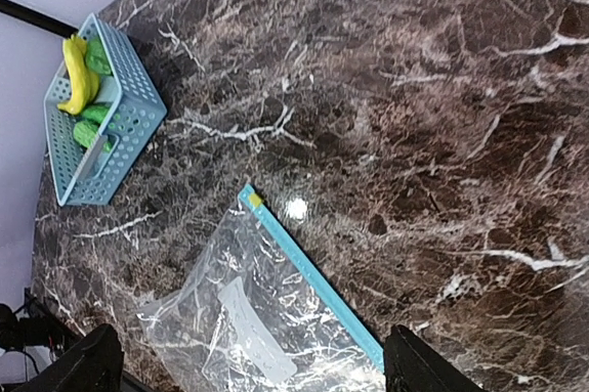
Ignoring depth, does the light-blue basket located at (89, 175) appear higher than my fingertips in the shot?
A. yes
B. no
A
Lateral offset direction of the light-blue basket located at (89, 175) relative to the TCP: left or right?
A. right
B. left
B
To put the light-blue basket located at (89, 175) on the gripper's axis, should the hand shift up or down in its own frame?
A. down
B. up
A
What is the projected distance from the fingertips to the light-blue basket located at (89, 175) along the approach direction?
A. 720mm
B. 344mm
B
